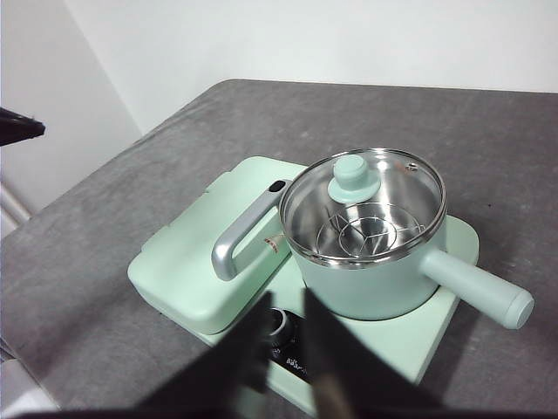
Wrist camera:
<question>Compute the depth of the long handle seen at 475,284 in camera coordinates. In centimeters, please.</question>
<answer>30.6 centimeters.</answer>
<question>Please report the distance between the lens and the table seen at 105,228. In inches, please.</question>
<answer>28.5 inches.</answer>
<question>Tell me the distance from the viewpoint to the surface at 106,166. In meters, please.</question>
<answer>0.912 meters.</answer>
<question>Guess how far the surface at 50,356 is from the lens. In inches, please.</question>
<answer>21.0 inches.</answer>
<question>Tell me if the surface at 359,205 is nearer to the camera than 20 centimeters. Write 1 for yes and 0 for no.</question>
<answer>0</answer>
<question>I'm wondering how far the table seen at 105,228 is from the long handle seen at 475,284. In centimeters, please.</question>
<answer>63.6 centimeters.</answer>
